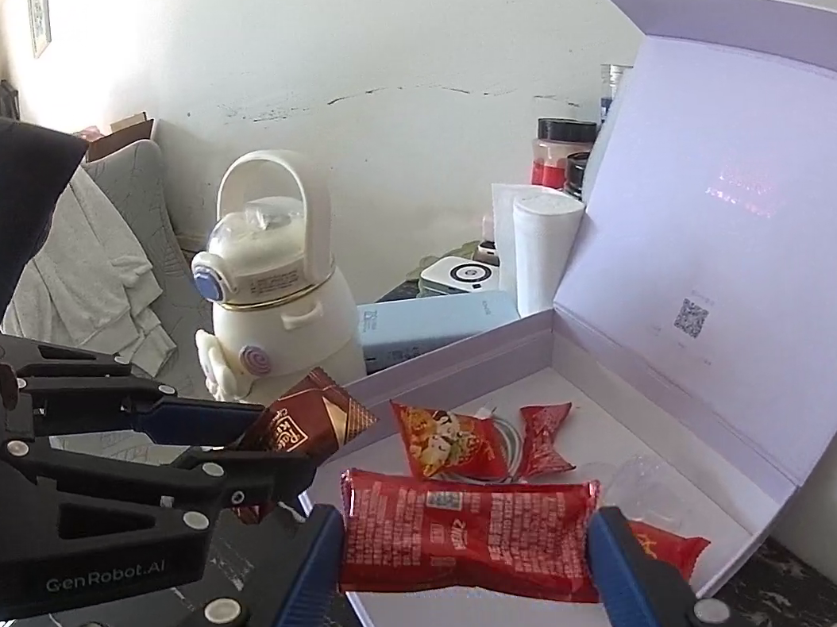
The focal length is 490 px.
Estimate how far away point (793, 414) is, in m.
0.22
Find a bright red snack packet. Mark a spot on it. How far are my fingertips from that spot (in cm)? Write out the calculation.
Where the fingertips would meet: at (468, 519), depth ≈ 12.9 cm
Bright red snack packet: at (442, 443), depth ≈ 27.7 cm
Ahead = object depth - fingertip depth = 27.7 - 12.9 = 14.8 cm
Right of the fingertips ≈ -1.3 cm
Down from the fingertips ≈ -0.3 cm
Distance = √(ahead² + right² + down²) = √(14.8² + (-1.3)² + (-0.3)²) = 14.9 cm
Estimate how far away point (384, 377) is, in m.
0.31
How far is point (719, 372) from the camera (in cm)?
25.9
